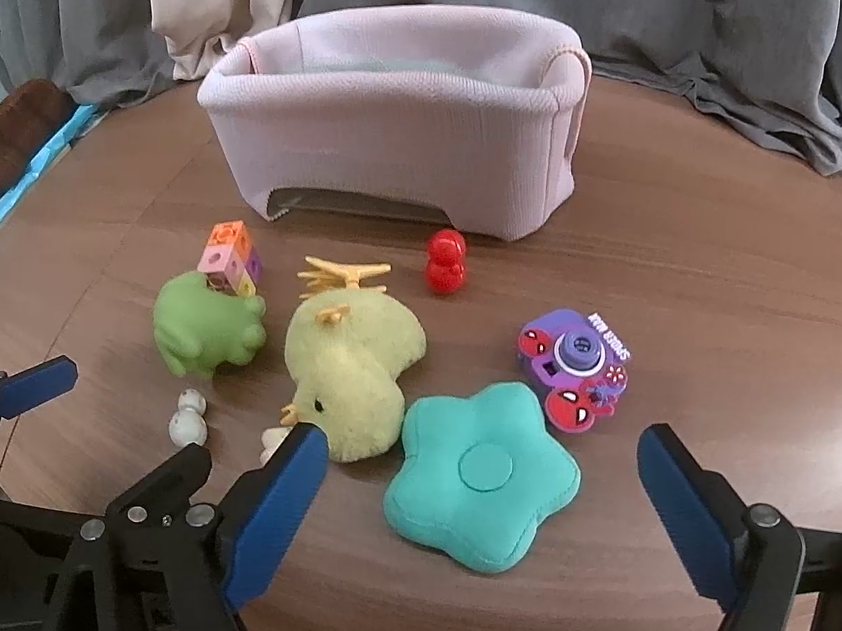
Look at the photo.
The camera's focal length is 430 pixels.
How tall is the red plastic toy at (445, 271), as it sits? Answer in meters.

0.033 m.

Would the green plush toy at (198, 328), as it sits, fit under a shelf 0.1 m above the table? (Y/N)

Y.

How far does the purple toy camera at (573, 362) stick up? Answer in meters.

0.026 m.

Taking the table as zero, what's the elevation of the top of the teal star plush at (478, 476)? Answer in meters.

0.026 m.

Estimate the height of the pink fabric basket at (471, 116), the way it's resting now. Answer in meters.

0.112 m.

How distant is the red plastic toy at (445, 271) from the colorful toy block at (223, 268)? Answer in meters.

0.121 m.

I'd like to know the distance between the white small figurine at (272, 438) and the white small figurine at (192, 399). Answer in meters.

0.056 m.

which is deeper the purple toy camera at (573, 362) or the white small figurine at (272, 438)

The purple toy camera.

